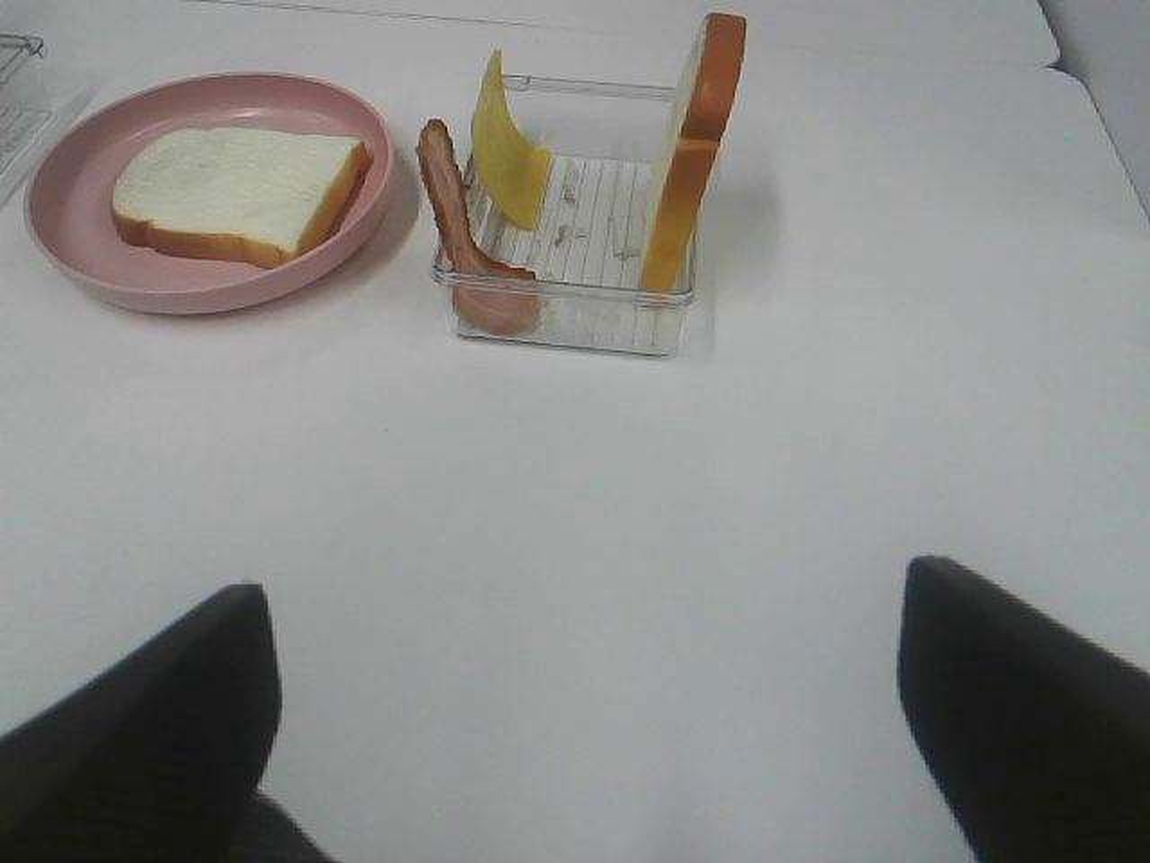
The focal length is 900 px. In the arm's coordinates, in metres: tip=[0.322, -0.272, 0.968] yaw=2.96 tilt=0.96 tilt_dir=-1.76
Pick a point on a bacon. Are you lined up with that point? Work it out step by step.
Bacon: pixel (505, 313)
Where the gripper would land if lowered vertically: below the picture
Gap right in the picture ≈ -0.025 m
Gap up in the picture ≈ 0.257 m
Picture right, in the arm's axes = (cos(yaw), sin(yaw)) = (cos(2.96), sin(2.96)) = (-0.984, 0.181)
Picture up, in the arm's axes = (-sin(yaw), cos(yaw)) = (-0.181, -0.984)
Move = gap right × picture right + gap up × picture up = -0.025 × (-0.984, 0.181) + 0.257 × (-0.181, -0.984) = (-0.022, -0.257) m
Target = tip + move = (0.322, -0.272) + (-0.022, -0.257) = (0.300, -0.529) m
Length of the move = √((-0.022)² + (-0.257)²) = 0.258 m
Lined up (within 0.02 m)? 0.258 ≥ 0.02, so no
